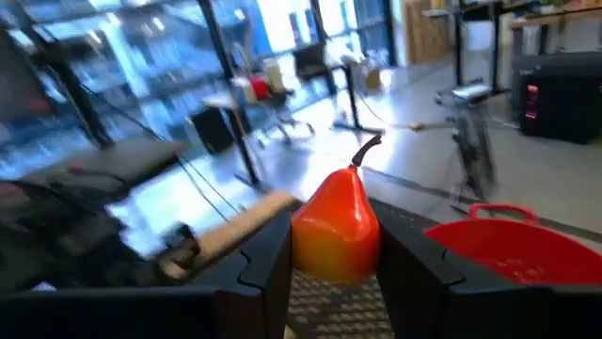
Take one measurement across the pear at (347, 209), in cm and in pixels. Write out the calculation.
Real size ≈ 2.4 cm
Edge pixels: (300, 209), (373, 210)
Size in the image = √((373 − 300)² + (210 − 209)²) = 73 px
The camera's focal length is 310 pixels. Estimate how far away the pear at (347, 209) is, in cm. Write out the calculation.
Distance = focal length × real size / size in the image = 310 × 2.4 / 73 = 10.2 cm
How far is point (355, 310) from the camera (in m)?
0.452
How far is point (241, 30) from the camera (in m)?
3.492
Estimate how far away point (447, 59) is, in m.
4.910
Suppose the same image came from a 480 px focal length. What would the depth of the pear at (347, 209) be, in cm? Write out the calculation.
Distance = focal length × real size / size in the image = 480 × 2.4 / 73 = 15.8 cm
